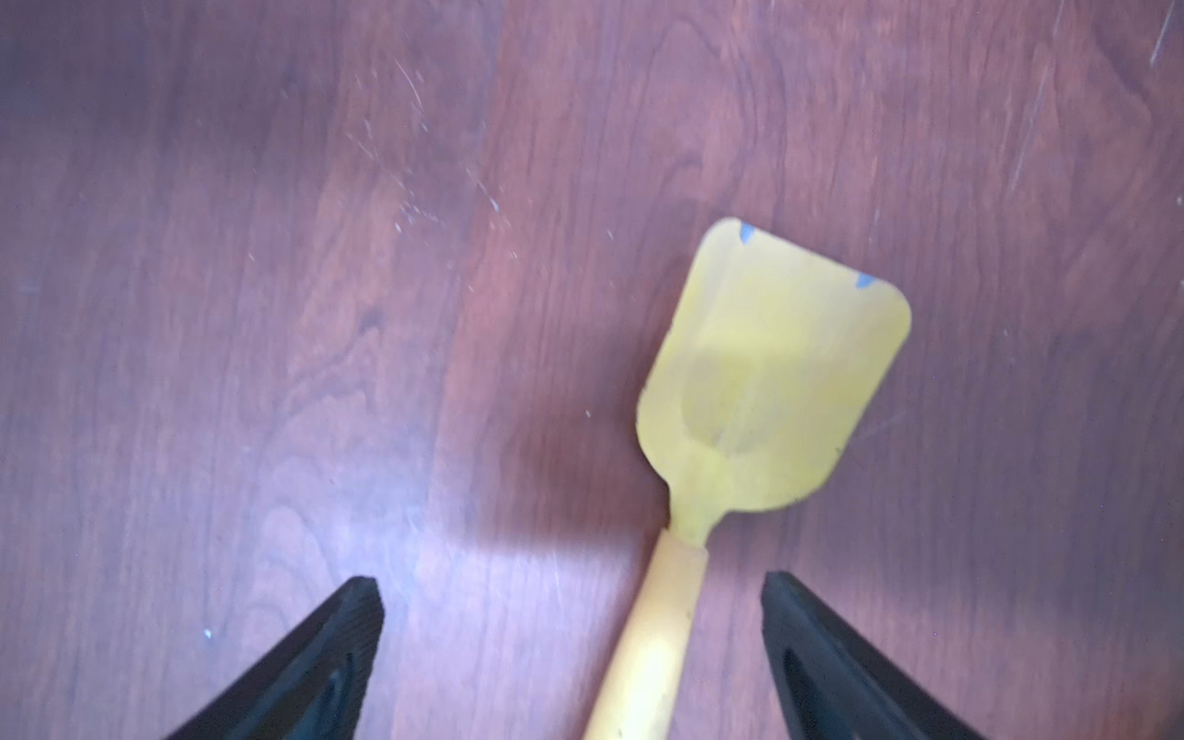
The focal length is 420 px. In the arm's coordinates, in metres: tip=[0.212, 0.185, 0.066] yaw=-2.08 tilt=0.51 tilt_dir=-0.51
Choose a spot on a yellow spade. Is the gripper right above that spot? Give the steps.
Yellow spade: pixel (769, 372)
Going straight down, the gripper lands at: (576, 521)
Offset right in the image: about 0.066 m
Offset up in the image: about 0.052 m
Image right, in the arm's axes = (cos(yaw), sin(yaw)) = (cos(-2.08), sin(-2.08)) = (-0.487, -0.873)
Image up, in the arm's axes = (-sin(yaw), cos(yaw)) = (0.873, -0.487)
Move = offset right * image right + offset up * image up = 0.066 * (-0.487, -0.873) + 0.052 * (0.873, -0.487) = (0.013, -0.083) m
Target = tip + move = (0.212, 0.185) + (0.013, -0.083) = (0.225, 0.102) m
Distance to move = sqrt(0.013^2 + (-0.083)^2) = 0.084 m
Lined up (within 0.02 m)? 0.084 >= 0.02, so no
